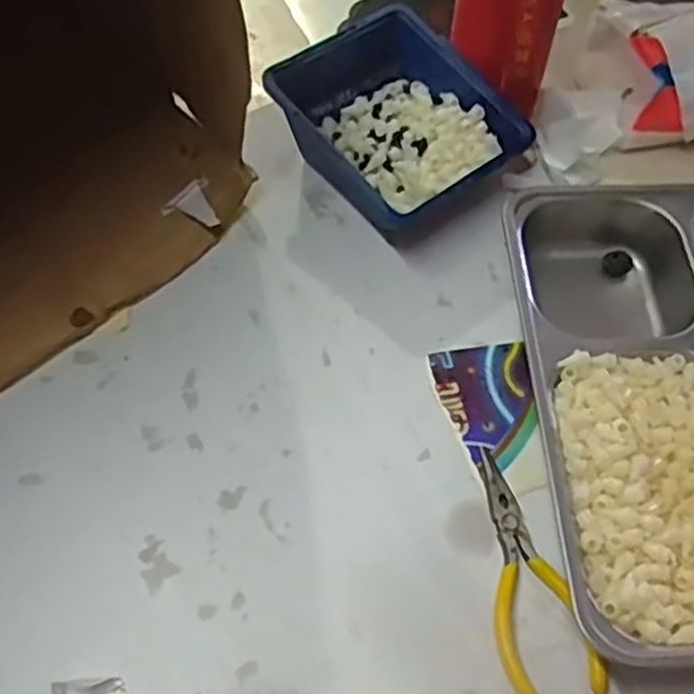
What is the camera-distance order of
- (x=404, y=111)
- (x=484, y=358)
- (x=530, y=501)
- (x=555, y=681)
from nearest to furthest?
(x=555, y=681) → (x=530, y=501) → (x=484, y=358) → (x=404, y=111)

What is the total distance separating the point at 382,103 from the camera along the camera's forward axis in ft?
1.683

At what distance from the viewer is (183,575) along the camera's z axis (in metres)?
0.381

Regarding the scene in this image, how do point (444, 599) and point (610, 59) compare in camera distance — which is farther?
point (610, 59)

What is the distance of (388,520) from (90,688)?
0.166m

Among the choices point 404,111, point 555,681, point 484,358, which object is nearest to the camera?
point 555,681

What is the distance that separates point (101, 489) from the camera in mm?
409

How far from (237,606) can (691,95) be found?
1.355 ft

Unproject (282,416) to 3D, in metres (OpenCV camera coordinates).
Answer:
(-0.037, 0.040, 0.428)

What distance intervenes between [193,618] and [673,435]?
0.258m

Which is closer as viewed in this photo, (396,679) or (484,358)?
(396,679)

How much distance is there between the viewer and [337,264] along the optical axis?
470 mm

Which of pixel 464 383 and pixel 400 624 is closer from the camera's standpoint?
pixel 400 624

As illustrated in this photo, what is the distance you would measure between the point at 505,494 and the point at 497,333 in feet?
0.339

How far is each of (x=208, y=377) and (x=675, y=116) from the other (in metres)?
0.349

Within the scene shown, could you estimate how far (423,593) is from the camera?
37.1 cm

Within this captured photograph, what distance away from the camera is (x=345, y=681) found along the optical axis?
0.354 m

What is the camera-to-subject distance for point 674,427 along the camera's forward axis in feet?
1.227

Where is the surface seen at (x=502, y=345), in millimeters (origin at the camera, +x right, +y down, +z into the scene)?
(91, -1, 437)

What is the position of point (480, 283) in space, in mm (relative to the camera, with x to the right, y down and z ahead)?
(83, -40, 467)

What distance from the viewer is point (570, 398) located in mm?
380

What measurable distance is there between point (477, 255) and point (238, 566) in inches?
9.52

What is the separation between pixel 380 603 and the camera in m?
0.372
